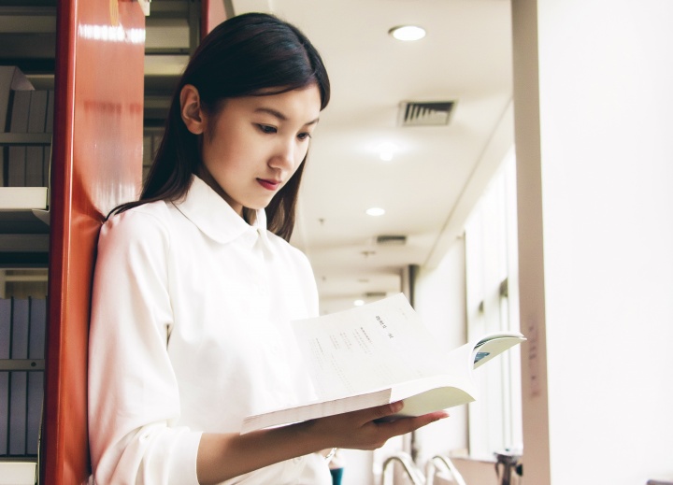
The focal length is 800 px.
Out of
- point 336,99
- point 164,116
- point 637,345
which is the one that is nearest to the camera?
point 164,116

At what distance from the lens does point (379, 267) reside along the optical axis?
9711 millimetres

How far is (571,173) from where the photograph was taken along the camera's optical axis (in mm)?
2807

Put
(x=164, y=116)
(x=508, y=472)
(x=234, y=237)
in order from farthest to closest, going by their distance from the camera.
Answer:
(x=508, y=472) → (x=164, y=116) → (x=234, y=237)

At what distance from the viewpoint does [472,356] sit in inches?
38.9

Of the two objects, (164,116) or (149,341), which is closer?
(149,341)

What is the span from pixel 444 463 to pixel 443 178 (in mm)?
3013

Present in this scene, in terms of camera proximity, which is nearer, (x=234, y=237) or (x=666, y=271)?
(x=234, y=237)

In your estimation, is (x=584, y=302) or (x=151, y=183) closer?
(x=151, y=183)

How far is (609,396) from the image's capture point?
270cm

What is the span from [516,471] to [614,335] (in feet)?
3.67

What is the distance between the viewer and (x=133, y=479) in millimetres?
885

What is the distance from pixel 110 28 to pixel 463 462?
3.90 meters

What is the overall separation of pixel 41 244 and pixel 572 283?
209cm

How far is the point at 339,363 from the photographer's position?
101 cm

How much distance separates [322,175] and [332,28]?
7.44 ft

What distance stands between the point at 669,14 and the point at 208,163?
2.26 meters

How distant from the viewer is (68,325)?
88 cm

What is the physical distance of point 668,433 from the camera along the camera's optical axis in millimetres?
2666

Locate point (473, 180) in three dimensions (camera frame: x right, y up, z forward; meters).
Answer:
(1.03, 0.47, 6.02)

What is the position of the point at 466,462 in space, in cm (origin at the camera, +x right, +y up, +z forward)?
(73, -124, 449)

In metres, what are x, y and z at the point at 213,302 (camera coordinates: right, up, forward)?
(-0.16, -0.08, 1.01)

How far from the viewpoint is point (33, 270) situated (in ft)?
3.90
